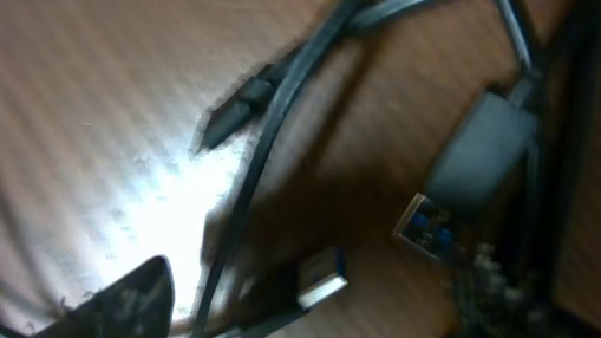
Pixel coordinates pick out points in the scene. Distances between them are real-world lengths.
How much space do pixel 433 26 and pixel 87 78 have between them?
0.094 meters

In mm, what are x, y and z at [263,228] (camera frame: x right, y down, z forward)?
(-10, 17, 108)

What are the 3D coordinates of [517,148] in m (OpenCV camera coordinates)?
(0.052, -0.005, 0.090)

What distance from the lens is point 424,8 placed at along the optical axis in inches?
3.50

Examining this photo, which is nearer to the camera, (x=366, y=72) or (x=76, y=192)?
(x=366, y=72)

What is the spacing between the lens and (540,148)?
9.1 centimetres

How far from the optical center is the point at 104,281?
12.0 cm

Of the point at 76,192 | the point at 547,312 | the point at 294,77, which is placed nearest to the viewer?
the point at 547,312

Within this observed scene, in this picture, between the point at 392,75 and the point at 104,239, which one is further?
the point at 104,239

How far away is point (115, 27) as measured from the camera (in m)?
0.103

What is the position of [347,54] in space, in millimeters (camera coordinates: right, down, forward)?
(12, -28, 94)

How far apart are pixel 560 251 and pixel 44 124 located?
14.6 centimetres

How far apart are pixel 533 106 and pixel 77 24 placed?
120mm

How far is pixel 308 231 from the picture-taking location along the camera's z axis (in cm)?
10.6

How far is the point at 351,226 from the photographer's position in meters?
0.103

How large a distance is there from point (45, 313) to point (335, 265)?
0.323ft

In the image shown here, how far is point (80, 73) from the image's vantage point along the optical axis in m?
0.107

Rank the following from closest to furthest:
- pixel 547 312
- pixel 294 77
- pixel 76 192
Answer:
pixel 547 312, pixel 294 77, pixel 76 192

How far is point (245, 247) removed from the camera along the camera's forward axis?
110mm

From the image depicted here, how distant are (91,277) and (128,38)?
0.242ft

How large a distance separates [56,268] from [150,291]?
0.057 m

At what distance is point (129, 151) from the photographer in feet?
0.360
